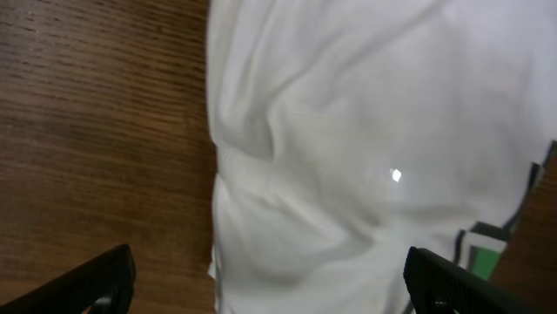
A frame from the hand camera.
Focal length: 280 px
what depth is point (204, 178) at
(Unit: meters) 0.135
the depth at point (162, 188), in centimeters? 13.4
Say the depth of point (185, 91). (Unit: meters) 0.123
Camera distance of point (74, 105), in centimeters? 11.8
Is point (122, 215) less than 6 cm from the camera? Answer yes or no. No
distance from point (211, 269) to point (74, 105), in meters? 0.101
